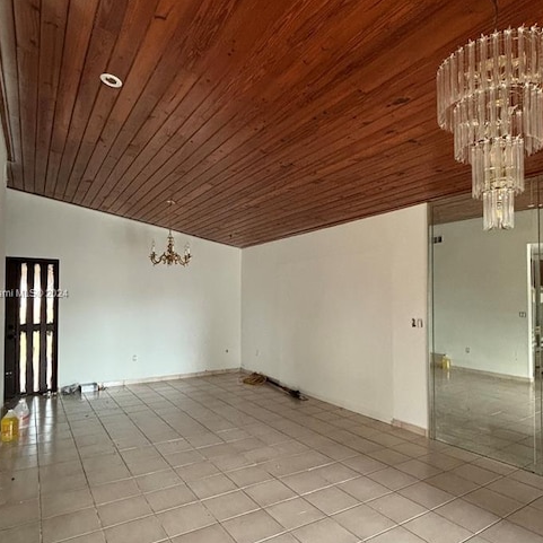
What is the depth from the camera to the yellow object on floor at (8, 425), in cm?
414.1
